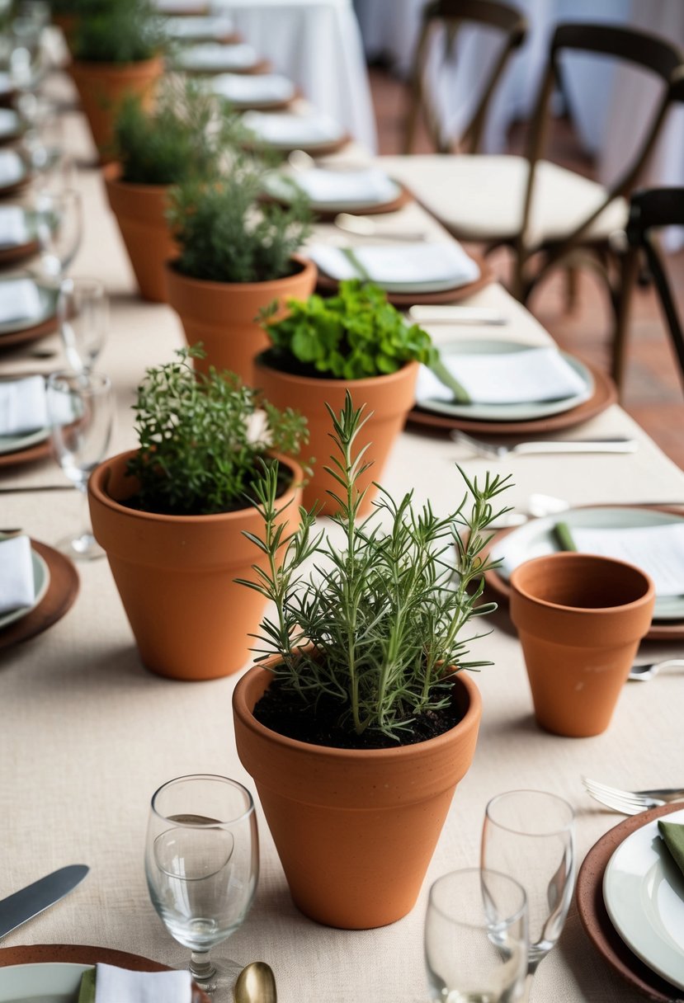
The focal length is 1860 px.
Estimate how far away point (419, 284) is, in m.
2.565
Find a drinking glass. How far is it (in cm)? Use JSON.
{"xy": [203, 868], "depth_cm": 123.7}
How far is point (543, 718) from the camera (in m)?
1.551
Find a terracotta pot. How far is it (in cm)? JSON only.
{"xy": [353, 809], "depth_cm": 125.6}
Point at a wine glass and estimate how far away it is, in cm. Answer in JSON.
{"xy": [80, 437], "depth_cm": 184.5}
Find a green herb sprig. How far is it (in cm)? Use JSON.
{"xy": [375, 595], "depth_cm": 131.0}
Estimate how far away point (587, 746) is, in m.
1.535
